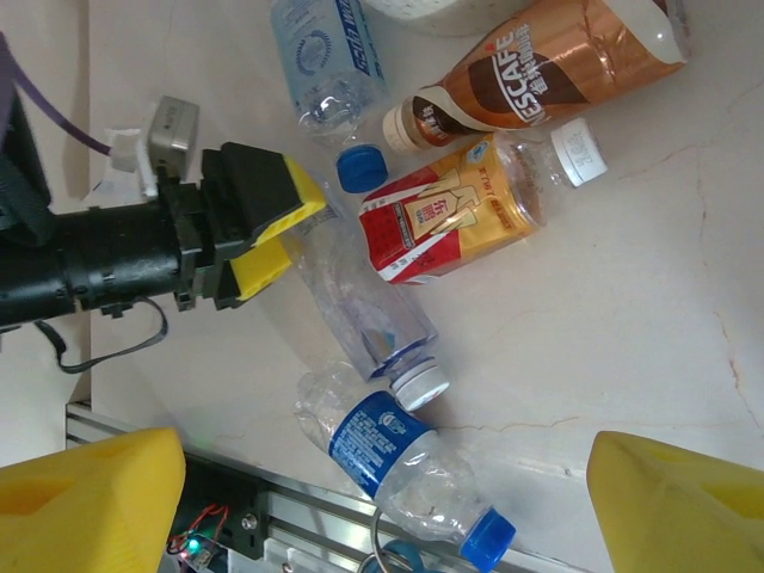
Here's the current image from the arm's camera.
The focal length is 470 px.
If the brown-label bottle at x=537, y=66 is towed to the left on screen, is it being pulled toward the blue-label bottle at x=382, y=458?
yes
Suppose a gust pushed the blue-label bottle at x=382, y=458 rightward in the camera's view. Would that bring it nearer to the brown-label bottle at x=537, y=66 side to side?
yes
